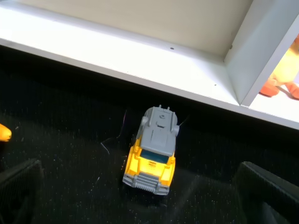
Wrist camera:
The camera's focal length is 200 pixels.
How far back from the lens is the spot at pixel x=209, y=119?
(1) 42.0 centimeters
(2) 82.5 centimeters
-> 1
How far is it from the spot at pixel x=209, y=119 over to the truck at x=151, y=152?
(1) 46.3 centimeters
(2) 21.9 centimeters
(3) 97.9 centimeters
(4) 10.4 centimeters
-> 2
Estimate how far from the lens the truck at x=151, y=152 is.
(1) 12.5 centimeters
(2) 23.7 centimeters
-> 2
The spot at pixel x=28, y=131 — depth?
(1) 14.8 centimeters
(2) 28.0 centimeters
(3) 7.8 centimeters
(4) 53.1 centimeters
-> 2
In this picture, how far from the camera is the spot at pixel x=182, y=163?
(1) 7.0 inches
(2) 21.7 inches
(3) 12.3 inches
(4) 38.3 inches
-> 3
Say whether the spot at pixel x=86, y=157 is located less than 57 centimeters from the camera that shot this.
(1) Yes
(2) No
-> 1
